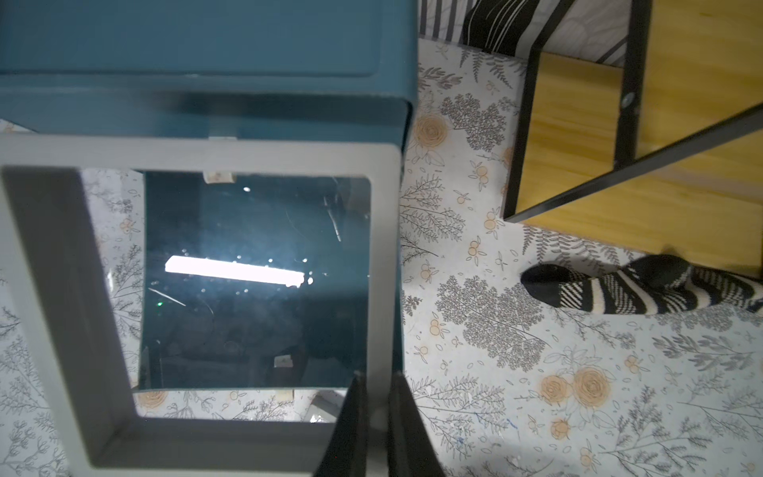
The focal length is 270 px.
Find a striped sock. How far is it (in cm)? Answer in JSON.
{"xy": [640, 285], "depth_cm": 29.0}
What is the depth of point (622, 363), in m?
0.30
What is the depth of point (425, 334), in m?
0.30
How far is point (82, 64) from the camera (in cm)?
9.6
